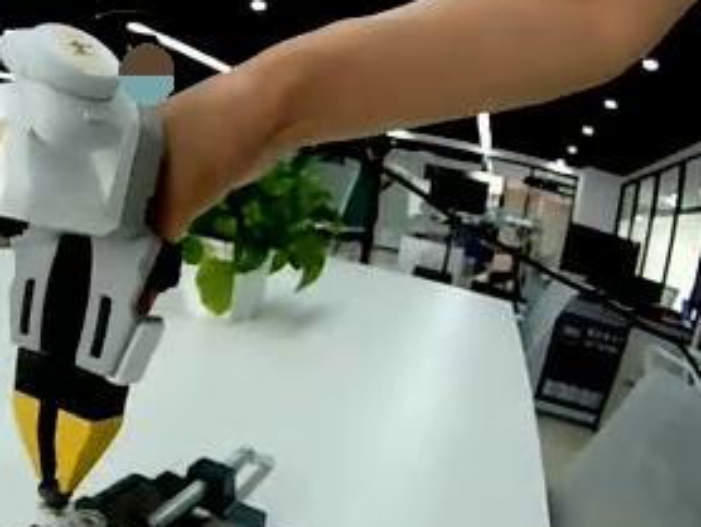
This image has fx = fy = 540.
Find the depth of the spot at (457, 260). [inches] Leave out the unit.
192.0
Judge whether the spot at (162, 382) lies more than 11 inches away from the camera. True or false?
True
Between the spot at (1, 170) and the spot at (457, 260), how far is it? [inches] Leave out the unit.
191.2
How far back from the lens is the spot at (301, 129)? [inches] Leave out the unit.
9.4
